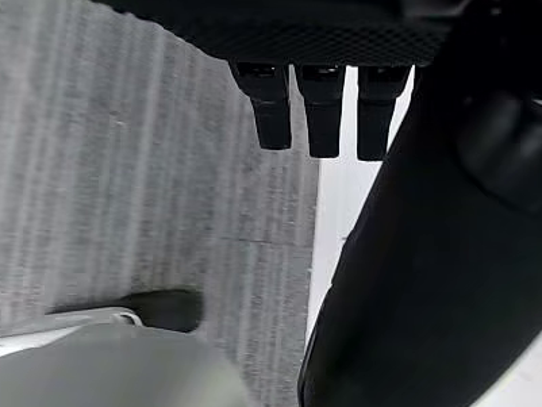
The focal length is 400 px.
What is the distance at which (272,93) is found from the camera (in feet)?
0.438

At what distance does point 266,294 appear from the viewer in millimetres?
658

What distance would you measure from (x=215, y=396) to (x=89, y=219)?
0.469 m

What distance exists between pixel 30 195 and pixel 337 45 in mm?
609

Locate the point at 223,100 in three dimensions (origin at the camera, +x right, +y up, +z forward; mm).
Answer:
(-73, 168, 669)

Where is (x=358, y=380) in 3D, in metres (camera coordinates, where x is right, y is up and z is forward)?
(0.014, -0.028, 0.065)

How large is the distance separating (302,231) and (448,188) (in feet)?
2.110

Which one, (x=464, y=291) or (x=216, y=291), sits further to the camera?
(x=216, y=291)

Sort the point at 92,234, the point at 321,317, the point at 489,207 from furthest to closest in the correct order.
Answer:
1. the point at 92,234
2. the point at 321,317
3. the point at 489,207

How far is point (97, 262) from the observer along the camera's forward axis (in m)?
0.604

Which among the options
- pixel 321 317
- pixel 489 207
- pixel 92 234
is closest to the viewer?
pixel 489 207

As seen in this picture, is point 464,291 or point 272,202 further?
point 272,202

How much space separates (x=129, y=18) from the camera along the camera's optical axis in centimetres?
64.2

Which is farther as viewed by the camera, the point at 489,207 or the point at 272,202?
the point at 272,202

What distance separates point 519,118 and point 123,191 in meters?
0.626

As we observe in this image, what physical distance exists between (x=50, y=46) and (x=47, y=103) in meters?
0.082

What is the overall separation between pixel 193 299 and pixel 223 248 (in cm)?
8.4

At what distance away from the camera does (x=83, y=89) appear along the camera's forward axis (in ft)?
2.026

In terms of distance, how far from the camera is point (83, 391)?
0.589ft

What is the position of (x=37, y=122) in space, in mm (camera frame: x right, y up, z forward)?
(-306, 110, 601)

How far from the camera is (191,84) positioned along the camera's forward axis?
65.8 centimetres

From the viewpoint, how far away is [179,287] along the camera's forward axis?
2.052 feet

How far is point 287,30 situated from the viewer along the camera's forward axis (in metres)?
0.067
